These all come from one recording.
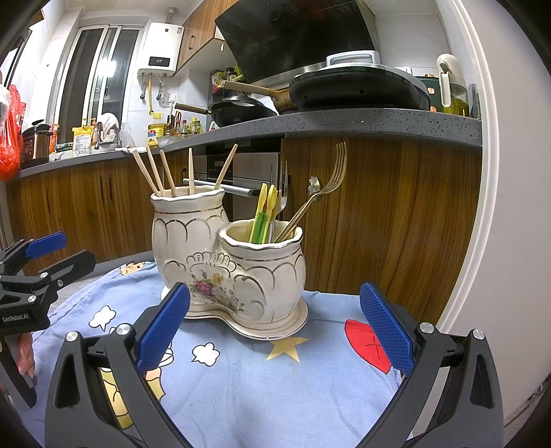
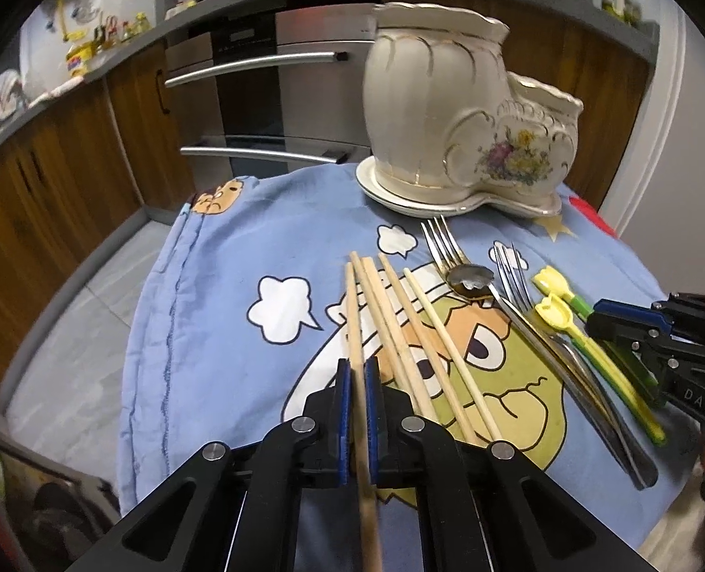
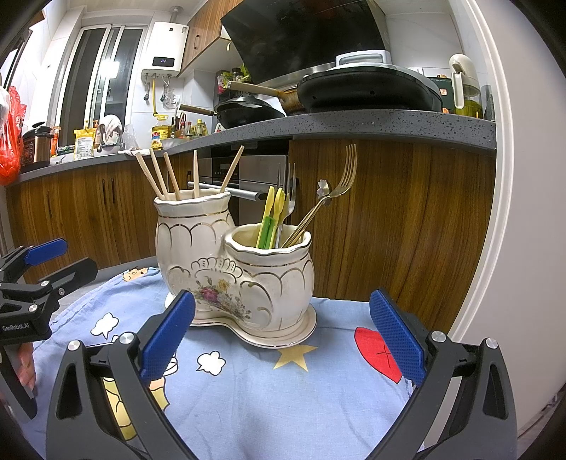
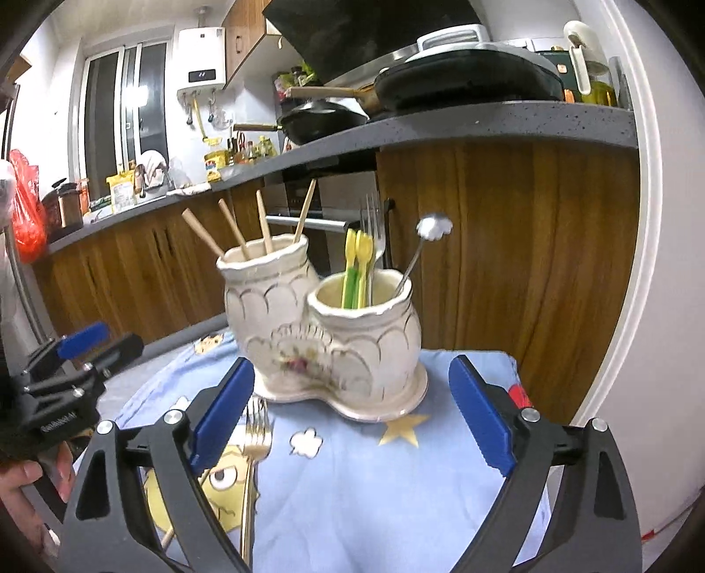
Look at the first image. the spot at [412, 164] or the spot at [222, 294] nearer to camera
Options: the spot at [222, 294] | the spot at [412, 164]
the spot at [222, 294]
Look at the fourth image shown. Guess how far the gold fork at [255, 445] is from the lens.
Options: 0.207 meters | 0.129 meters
0.207 meters
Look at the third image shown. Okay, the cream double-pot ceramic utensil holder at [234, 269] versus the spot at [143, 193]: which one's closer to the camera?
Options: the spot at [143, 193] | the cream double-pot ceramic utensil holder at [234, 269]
the cream double-pot ceramic utensil holder at [234, 269]
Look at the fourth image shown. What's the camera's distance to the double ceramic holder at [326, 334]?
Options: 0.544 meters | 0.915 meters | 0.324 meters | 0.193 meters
0.193 meters
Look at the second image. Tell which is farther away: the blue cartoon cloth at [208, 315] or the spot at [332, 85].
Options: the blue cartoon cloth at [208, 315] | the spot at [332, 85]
the spot at [332, 85]
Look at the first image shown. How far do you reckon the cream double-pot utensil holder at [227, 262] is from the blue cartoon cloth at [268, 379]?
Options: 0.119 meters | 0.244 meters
0.119 meters
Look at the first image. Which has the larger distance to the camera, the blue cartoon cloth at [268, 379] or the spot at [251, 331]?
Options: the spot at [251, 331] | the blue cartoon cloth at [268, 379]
the spot at [251, 331]
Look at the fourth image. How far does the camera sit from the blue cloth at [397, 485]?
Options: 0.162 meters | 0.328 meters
0.162 meters
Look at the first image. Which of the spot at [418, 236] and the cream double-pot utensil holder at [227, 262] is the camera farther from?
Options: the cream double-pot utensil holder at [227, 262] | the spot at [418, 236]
the spot at [418, 236]
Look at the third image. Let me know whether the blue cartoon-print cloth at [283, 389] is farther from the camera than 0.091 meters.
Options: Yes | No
Yes
